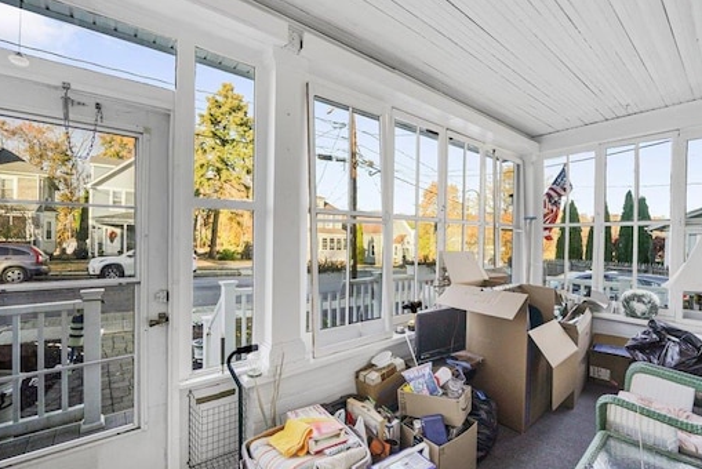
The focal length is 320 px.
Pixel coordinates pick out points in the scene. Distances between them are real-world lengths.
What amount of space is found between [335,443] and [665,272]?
3.84 metres

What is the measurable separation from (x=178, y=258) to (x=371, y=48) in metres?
1.90

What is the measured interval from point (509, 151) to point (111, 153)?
4111 mm

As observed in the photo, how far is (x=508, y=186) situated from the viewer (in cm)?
418

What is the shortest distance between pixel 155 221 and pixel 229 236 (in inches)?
15.6

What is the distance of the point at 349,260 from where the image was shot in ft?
8.09

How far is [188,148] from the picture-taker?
1.68m

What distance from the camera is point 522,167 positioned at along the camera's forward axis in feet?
14.1

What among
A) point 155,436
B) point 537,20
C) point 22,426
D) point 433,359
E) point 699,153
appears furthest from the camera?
point 699,153

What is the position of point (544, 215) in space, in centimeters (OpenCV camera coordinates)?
(246, -24, 424)

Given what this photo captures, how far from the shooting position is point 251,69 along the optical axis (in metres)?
1.96

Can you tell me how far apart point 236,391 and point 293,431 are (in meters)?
0.44

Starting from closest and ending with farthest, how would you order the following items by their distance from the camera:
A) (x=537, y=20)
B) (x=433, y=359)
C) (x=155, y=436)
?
(x=155, y=436) < (x=537, y=20) < (x=433, y=359)

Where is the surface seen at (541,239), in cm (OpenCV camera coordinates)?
(243, 6, 424)

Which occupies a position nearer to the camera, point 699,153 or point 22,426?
point 22,426

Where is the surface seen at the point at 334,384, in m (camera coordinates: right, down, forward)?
(-0.12, 1.02, 2.18)

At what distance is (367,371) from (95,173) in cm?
201

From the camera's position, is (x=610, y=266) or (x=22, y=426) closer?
(x=22, y=426)

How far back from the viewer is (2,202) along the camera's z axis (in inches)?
51.2

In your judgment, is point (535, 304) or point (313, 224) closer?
point (313, 224)

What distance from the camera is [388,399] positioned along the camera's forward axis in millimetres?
2267

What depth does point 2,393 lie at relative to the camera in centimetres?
132

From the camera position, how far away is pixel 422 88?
8.74ft
